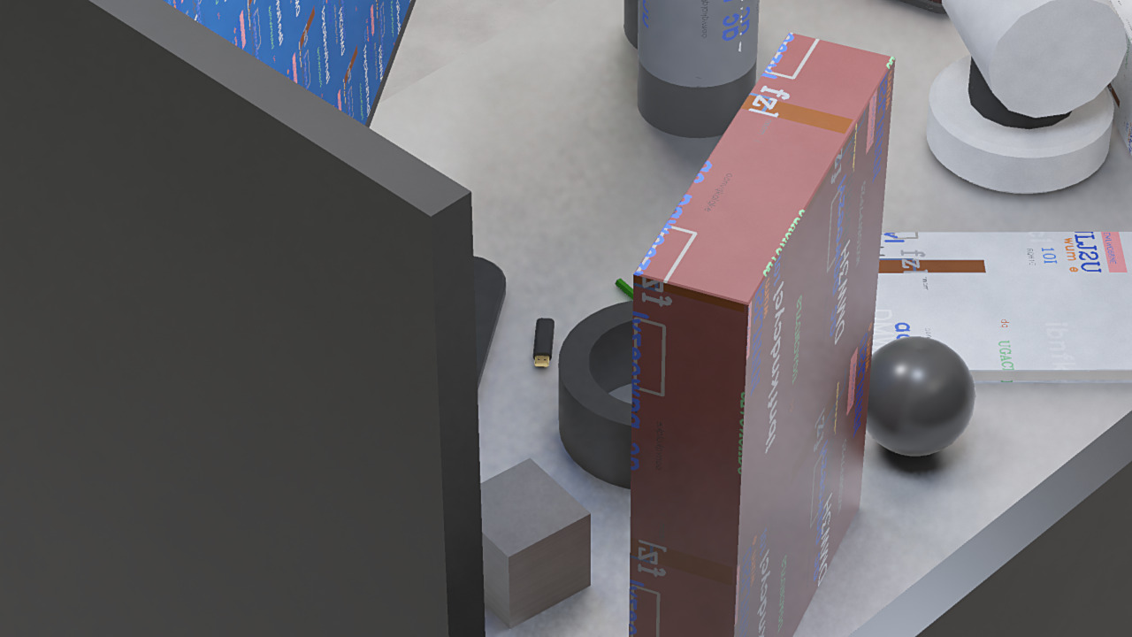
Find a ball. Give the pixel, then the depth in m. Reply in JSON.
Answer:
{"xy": [918, 395], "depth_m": 1.681}

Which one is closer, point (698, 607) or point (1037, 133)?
point (698, 607)

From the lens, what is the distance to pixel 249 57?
115.8 centimetres

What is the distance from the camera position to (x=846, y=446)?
162.3cm

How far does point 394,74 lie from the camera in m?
3.405

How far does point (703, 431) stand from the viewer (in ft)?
4.646

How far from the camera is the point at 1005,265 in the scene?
183.7 centimetres

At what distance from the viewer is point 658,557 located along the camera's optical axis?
148.1 cm

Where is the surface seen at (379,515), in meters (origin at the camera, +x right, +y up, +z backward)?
(-0.074, -0.078, -1.216)

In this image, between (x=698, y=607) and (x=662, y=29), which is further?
(x=662, y=29)

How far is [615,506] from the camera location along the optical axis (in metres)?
1.696

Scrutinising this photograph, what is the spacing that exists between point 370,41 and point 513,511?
308 millimetres

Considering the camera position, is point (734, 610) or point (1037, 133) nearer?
point (734, 610)

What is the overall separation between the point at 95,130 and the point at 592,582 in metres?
0.513

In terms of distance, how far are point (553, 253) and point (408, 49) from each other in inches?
63.33

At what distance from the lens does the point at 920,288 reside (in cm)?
182.1

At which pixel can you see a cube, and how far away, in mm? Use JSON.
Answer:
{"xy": [531, 543], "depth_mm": 1598}

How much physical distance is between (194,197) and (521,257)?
0.671 m

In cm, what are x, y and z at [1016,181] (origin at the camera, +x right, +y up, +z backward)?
(27.8, 8.4, -189.6)
